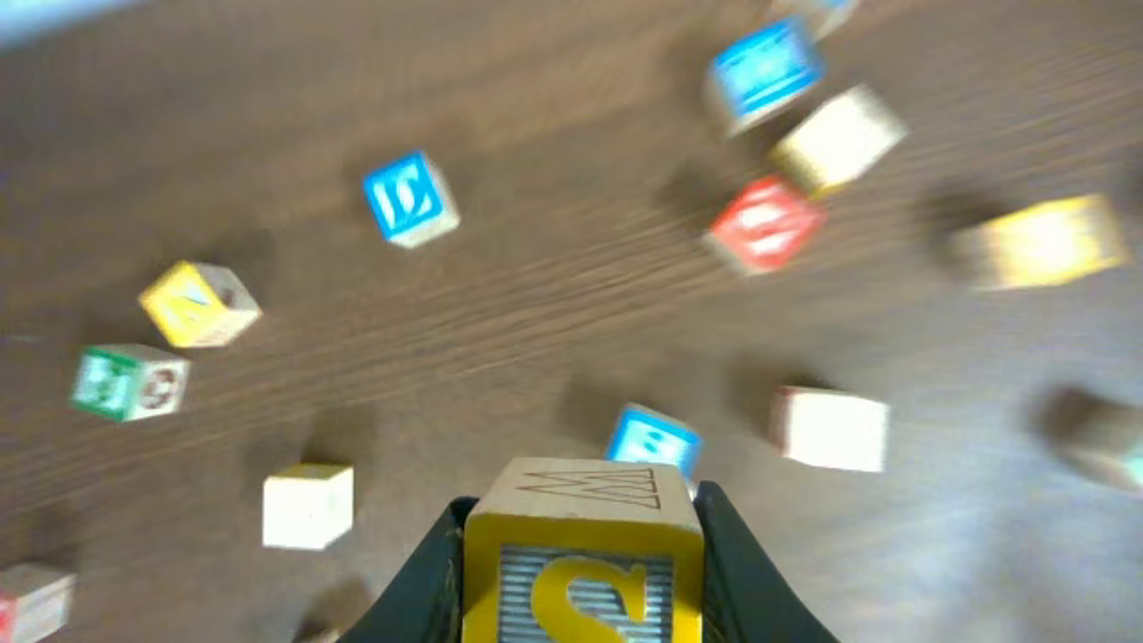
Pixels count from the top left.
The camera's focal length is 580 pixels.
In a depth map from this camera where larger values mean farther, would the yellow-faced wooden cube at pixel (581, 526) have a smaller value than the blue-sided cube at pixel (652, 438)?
yes
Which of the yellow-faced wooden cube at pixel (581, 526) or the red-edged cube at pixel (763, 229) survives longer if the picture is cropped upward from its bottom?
the red-edged cube
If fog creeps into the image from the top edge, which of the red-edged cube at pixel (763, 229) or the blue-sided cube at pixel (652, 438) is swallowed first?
the red-edged cube
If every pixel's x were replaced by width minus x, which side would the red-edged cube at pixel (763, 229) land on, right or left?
left
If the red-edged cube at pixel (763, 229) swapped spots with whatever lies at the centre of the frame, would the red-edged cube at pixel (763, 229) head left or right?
left
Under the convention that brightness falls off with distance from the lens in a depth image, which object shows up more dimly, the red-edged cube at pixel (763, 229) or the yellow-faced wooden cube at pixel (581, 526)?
the red-edged cube
